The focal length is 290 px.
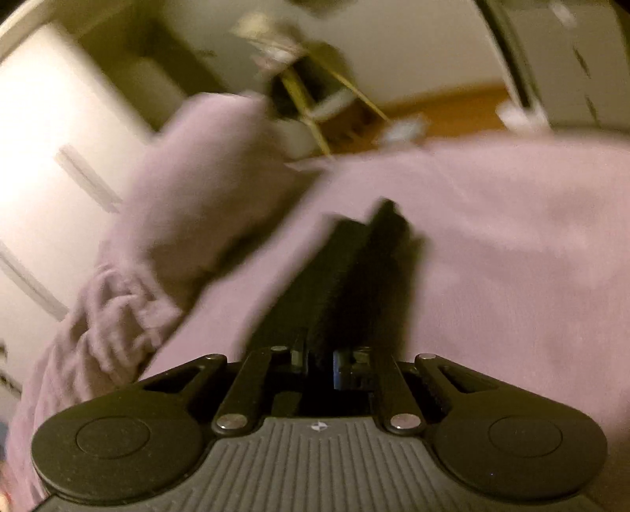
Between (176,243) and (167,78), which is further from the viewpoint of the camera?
(167,78)

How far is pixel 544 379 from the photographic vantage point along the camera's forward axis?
9.4cm

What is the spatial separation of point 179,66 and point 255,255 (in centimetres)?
327.9

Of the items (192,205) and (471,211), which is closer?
(471,211)

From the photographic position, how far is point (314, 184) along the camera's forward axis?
0.367m

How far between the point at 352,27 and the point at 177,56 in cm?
206.5

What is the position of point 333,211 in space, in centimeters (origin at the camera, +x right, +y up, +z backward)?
(1.4, 5.6, -29.4)

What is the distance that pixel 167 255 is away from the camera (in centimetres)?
31.9

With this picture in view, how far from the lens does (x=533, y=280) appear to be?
12.4cm

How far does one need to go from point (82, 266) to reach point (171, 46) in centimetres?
244.7

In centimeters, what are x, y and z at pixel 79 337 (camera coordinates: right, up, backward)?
(-37.8, -11.1, -33.8)

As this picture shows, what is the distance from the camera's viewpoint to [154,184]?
0.301 metres

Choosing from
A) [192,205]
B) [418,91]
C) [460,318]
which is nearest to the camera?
[460,318]

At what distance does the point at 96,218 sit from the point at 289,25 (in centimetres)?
173.1

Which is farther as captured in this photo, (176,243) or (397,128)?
(397,128)

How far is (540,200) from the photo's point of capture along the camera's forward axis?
14.2 centimetres

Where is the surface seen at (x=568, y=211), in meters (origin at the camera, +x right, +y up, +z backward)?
(0.144, 0.032, -0.123)

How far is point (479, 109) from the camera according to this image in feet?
4.315

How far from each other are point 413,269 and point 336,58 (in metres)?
2.007

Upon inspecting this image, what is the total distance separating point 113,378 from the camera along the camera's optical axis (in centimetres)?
34.2

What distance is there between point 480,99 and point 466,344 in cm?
185.3

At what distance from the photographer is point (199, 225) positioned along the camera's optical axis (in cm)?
31.7

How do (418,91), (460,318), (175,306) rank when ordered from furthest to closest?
1. (418,91)
2. (175,306)
3. (460,318)
